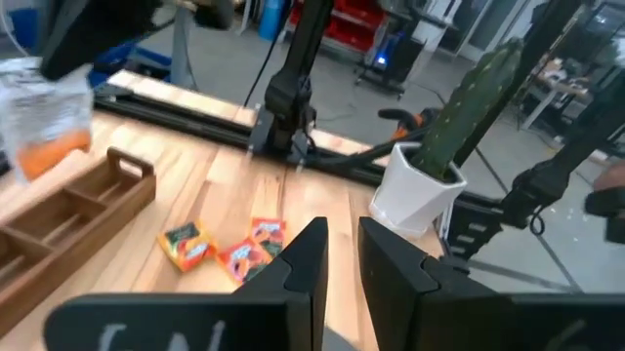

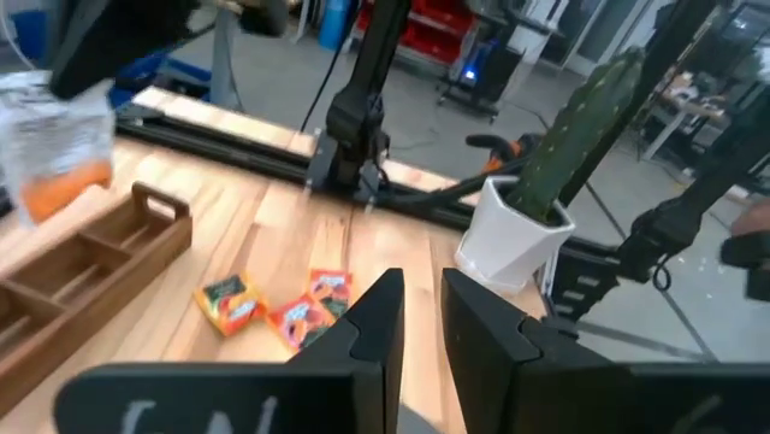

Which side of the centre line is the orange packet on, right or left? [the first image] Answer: left
